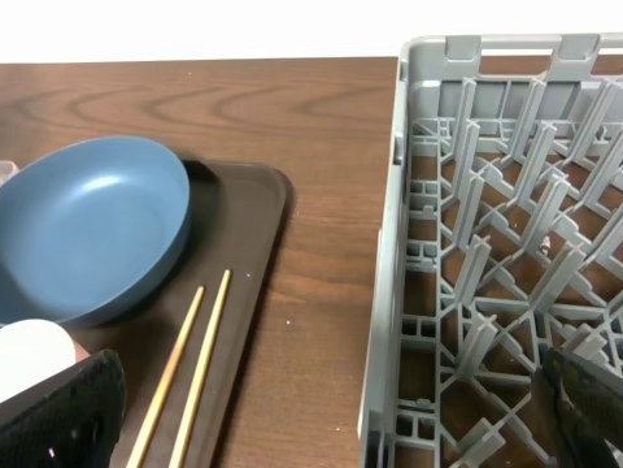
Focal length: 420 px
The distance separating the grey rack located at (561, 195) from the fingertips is 10in.
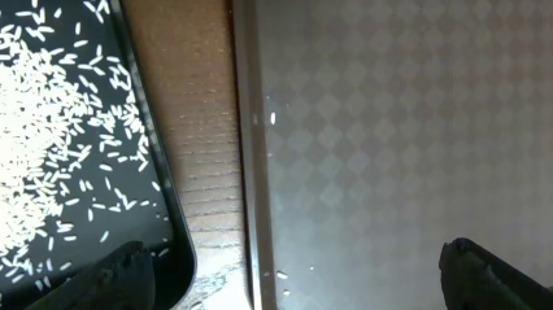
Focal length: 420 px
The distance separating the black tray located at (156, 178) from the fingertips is 6in.
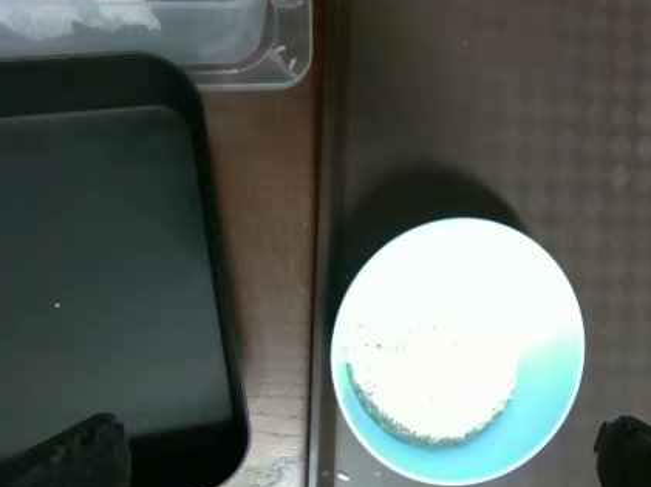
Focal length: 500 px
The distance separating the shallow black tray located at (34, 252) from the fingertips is 8in.
